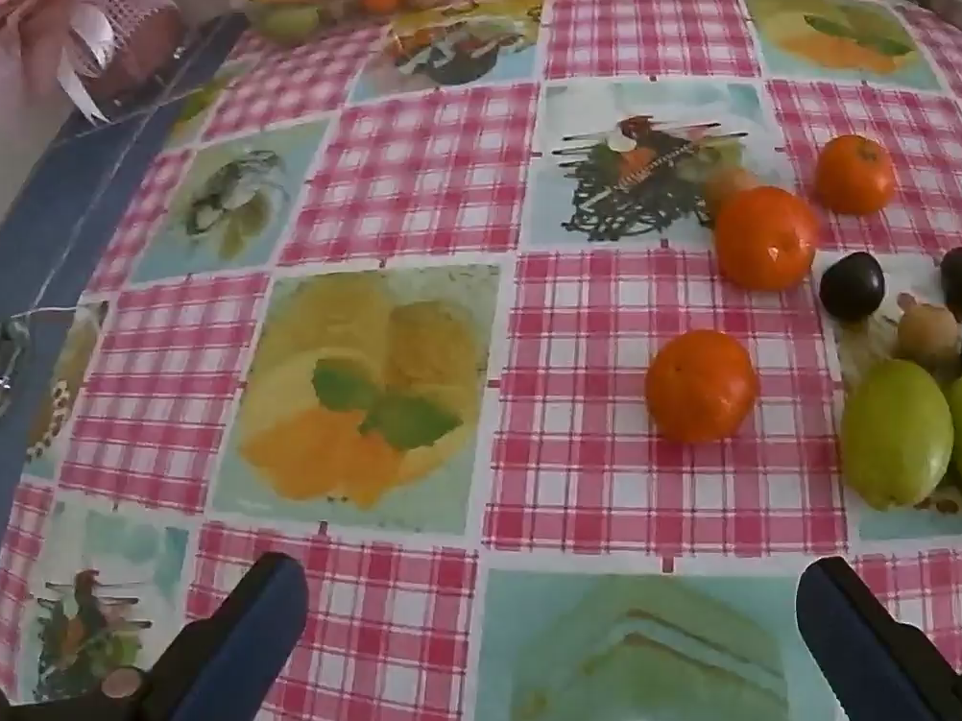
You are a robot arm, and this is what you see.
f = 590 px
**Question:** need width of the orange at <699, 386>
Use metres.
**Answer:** 0.036 m

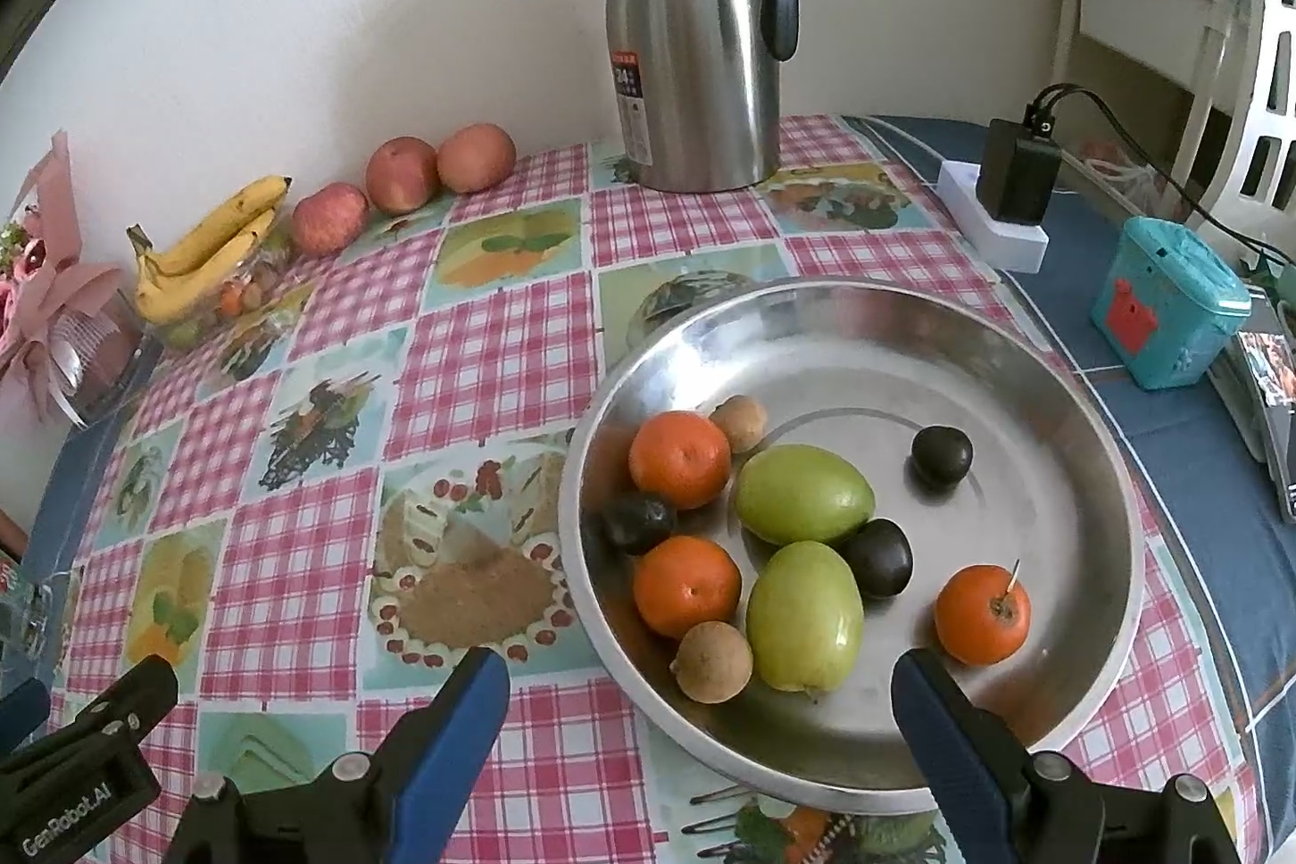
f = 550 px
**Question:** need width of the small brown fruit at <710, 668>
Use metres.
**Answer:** 0.023 m

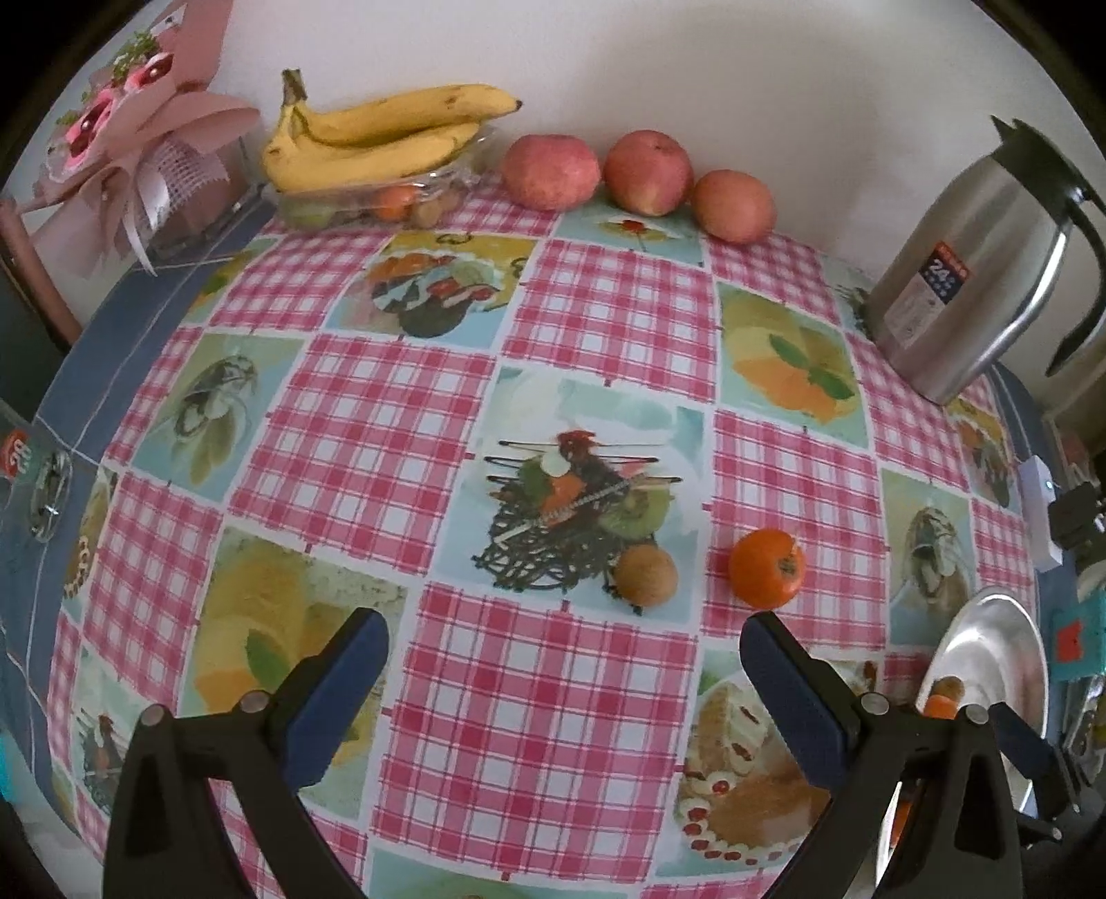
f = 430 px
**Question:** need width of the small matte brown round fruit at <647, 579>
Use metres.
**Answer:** 0.026 m

